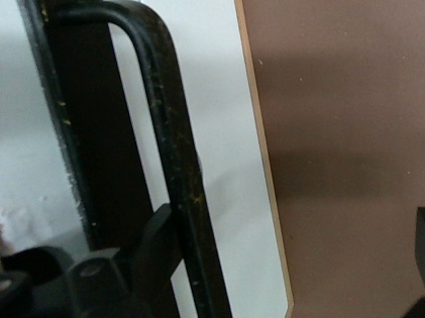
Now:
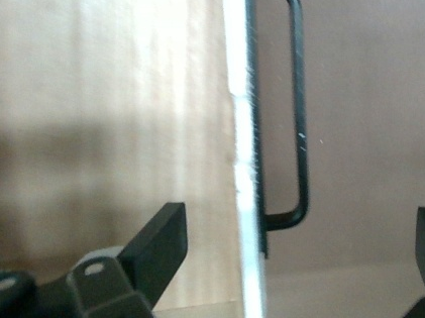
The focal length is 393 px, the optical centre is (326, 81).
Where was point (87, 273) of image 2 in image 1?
on the gripper
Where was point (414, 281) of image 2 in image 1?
out of view
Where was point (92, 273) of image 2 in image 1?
on the gripper
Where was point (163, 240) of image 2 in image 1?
on the gripper
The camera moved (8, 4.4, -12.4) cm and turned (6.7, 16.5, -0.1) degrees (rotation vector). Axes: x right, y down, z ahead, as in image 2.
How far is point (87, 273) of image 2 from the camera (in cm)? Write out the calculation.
Match in image 1: it moves with the camera, so can't triangulate
Depth ≈ 10.3 cm
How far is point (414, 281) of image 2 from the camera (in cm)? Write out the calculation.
Match in image 1: out of view, so can't triangulate
Depth ≈ 44.5 cm
